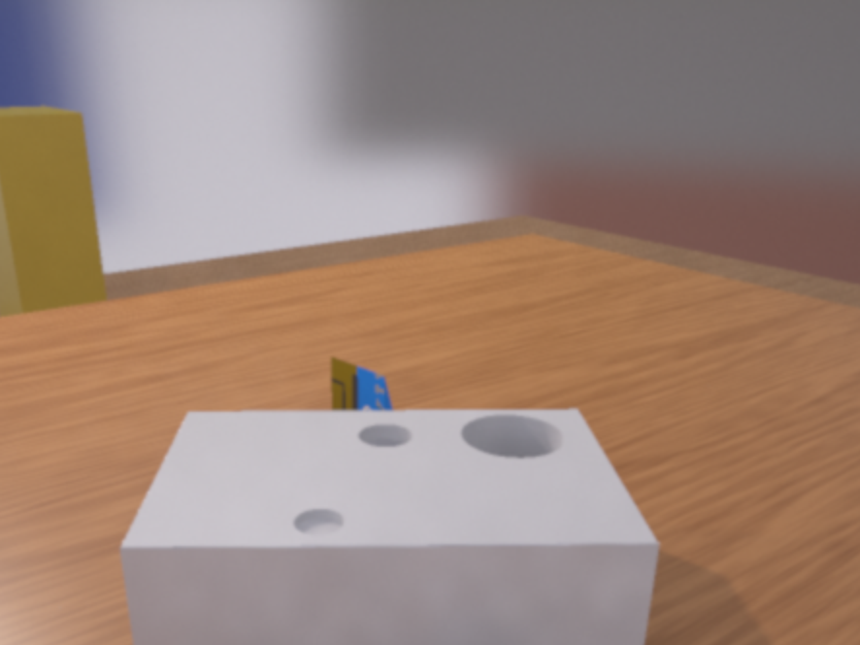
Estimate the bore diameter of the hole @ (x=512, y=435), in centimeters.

5

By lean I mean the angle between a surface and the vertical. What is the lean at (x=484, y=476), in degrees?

90

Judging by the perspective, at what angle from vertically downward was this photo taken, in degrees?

73

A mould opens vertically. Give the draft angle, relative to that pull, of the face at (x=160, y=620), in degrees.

0

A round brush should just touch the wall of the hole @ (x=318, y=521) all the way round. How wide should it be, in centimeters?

2

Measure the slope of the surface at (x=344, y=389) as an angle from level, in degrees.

90

